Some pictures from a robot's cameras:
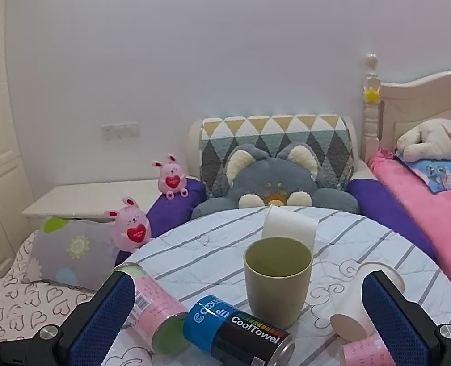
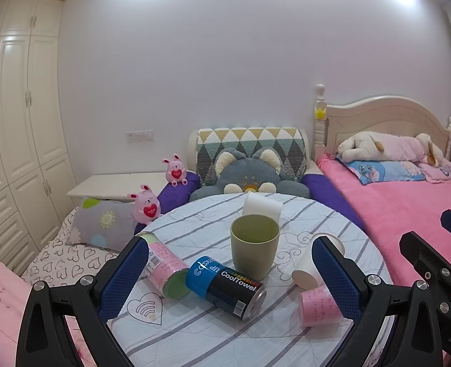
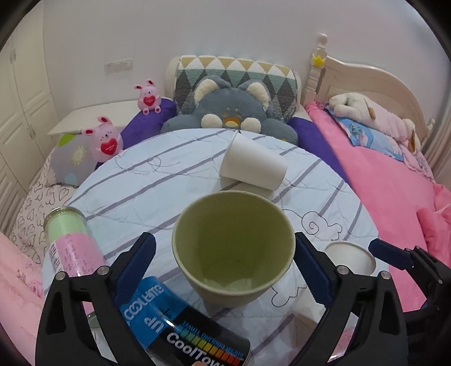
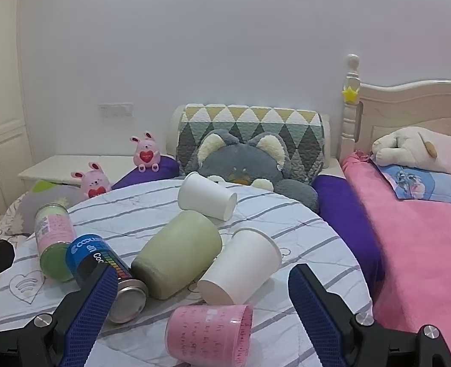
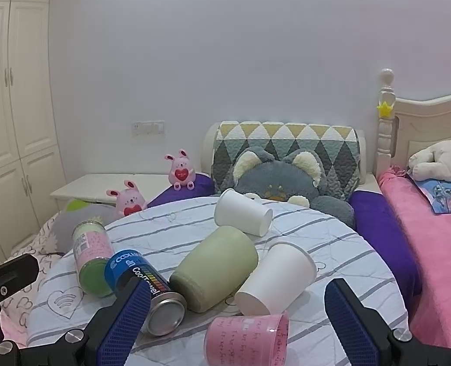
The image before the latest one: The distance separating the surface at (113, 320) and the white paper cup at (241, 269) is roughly 0.151 meters.
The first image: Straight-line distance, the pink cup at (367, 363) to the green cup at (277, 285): 0.124 meters.
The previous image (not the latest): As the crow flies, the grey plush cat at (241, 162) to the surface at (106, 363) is 0.886 meters.
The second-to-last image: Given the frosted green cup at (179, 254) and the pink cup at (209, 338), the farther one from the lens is the frosted green cup.
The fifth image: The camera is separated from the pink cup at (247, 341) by 0.197 meters.
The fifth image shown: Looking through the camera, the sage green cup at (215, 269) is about 0.300 meters away.
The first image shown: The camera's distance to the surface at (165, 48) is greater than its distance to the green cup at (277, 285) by 0.944 meters.
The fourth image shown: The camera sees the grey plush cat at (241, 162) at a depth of 1.024 meters.
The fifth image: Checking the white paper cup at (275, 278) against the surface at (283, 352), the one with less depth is the surface at (283, 352).
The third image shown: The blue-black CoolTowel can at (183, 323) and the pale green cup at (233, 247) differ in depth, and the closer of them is the blue-black CoolTowel can.
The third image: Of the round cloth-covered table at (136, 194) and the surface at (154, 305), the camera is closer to the surface at (154, 305).
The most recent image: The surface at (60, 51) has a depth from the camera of 1.549 meters.
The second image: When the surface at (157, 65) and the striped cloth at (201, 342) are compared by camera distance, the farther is the surface at (157, 65).
